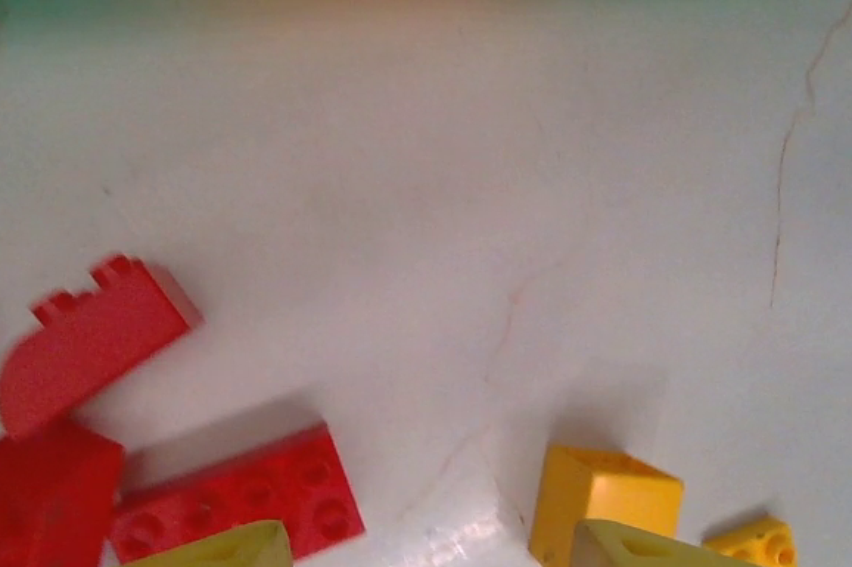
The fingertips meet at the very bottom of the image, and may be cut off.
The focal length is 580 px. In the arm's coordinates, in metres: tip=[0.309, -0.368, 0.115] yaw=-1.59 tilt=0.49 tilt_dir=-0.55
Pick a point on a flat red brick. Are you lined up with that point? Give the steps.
Flat red brick: at (236, 491)
Where the gripper would land: (354, 437)
Error right in the image: about -0.035 m
Error up in the image: about -0.009 m
Image right, in the arm's axes = (cos(yaw), sin(yaw)) = (cos(-1.59), sin(-1.59)) = (-0.019, -1.000)
Image up, in the arm's axes = (-sin(yaw), cos(yaw)) = (1.000, -0.019)
Move = error right * image right + error up * image up = -0.035 * (-0.019, -1.000) + (-0.009) * (1.000, -0.019) = (-0.008, 0.035) m
New position = tip + move = (0.309, -0.368) + (-0.008, 0.035) = (0.301, -0.333) m
Length of the move = sqrt((-0.008)^2 + 0.035^2) = 0.036 m
Lined up (within 0.02 m)? 0.036 >= 0.02, so no
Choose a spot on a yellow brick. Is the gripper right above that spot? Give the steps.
Yellow brick: at (605, 498)
Where the gripper would land: (354, 437)
Error right in the image: about 0.068 m
Error up in the image: about -0.016 m
Image right, in the arm's axes = (cos(yaw), sin(yaw)) = (cos(-1.59), sin(-1.59)) = (-0.019, -1.000)
Image up, in the arm's axes = (-sin(yaw), cos(yaw)) = (1.000, -0.019)
Move = error right * image right + error up * image up = 0.068 * (-0.019, -1.000) + (-0.016) * (1.000, -0.019) = (-0.017, -0.068) m
New position = tip + move = (0.309, -0.368) + (-0.017, -0.068) = (0.292, -0.436) m
Length of the move = sqrt((-0.017)^2 + (-0.068)^2) = 0.070 m
Lined up (within 0.02 m)? 0.070 >= 0.02, so no
